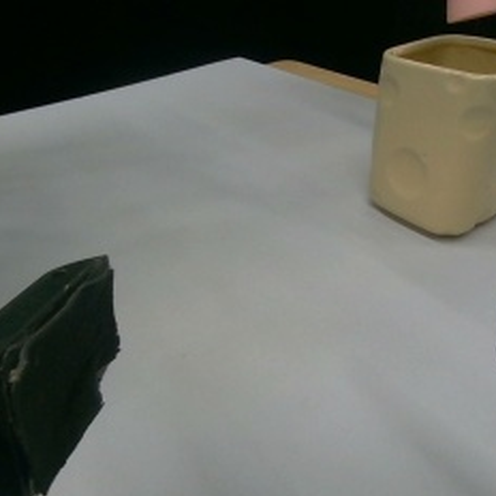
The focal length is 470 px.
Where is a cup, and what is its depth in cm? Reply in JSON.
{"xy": [454, 133], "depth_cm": 26.6}
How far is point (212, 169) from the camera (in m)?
0.409
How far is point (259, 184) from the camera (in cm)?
38.4
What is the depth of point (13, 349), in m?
0.065
